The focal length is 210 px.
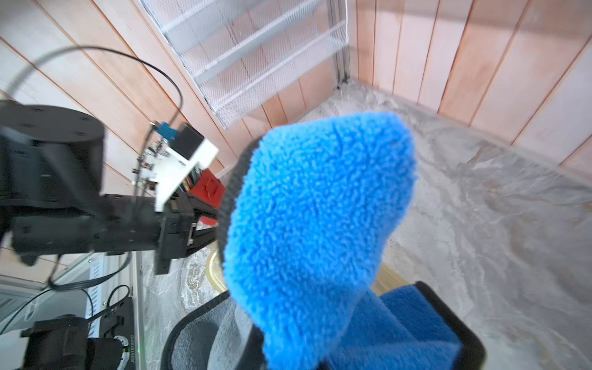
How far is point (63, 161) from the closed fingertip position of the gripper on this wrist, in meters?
0.179

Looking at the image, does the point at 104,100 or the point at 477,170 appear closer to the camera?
the point at 477,170

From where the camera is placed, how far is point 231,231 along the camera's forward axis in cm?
6.1

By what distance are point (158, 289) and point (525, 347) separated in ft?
1.891

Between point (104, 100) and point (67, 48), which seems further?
point (104, 100)

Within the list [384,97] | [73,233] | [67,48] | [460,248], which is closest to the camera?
[73,233]

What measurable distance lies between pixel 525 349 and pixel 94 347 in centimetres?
56.4

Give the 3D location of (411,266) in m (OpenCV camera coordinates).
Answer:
(0.192, 0.118, 0.309)

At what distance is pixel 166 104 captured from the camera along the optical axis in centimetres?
48.4

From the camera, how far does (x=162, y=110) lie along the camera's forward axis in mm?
487

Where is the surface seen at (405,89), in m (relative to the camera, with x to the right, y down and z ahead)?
(0.299, -0.214, 0.507)

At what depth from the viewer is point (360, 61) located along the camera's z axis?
1.960ft

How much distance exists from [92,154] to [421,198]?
43.6 centimetres

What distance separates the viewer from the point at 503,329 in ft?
0.807

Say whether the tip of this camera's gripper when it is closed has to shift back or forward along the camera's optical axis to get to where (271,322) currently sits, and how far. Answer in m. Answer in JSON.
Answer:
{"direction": "back", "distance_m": 0.037}

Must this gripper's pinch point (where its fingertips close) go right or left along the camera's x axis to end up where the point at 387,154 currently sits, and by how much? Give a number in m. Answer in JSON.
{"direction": "right", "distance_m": 0.026}

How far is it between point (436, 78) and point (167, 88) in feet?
1.953

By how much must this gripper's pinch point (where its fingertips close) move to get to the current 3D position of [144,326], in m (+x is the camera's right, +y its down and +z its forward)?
(-0.272, 0.211, 0.308)

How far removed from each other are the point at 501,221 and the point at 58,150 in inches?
19.90

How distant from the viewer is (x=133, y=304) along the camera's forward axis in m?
0.431

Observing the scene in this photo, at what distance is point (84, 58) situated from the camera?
1.267ft

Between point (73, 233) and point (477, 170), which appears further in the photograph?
point (477, 170)

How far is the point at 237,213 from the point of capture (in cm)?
6.0

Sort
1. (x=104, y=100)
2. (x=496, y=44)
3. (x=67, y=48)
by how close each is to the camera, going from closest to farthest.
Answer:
(x=496, y=44)
(x=67, y=48)
(x=104, y=100)

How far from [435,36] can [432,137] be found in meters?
0.188

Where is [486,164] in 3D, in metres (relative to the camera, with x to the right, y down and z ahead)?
(0.344, -0.029, 0.350)

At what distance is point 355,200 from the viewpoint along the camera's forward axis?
0.180 ft
